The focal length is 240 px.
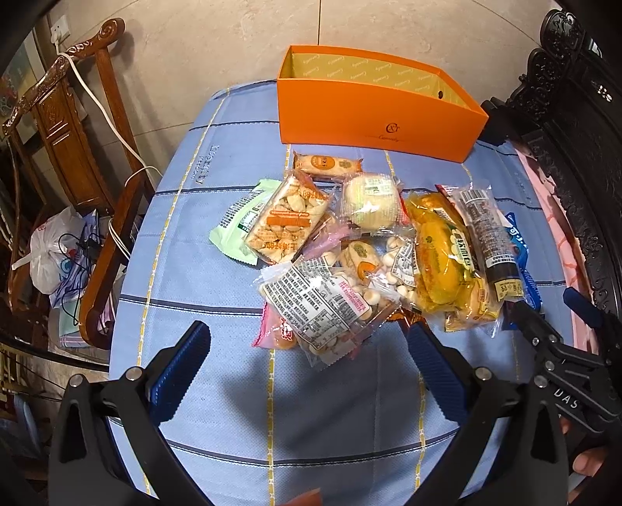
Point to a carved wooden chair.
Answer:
[65,129]

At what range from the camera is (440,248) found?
0.18 meters

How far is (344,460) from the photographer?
0.563 feet

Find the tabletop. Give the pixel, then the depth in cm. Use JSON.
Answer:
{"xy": [194, 241], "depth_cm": 27.2}

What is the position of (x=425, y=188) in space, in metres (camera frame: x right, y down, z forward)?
(0.174, -0.102, 0.317)

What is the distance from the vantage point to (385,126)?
30.7cm

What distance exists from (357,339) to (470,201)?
0.21 m

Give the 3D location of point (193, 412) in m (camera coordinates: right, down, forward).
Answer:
(-0.118, 0.160, 0.188)

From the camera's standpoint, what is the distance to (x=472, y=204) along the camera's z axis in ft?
0.76

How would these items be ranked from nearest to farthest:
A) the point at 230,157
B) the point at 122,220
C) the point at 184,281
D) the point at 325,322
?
the point at 325,322, the point at 184,281, the point at 230,157, the point at 122,220

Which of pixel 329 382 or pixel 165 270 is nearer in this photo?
pixel 329 382

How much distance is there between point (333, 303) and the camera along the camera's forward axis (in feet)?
0.58

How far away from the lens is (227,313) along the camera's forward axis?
0.777 ft

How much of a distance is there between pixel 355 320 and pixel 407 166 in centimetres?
27.8

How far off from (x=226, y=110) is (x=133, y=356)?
0.46m

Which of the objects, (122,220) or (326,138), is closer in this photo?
(326,138)

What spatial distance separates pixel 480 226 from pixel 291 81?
28.9 cm

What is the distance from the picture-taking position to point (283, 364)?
0.22 m

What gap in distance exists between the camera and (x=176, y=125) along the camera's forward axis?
0.51m
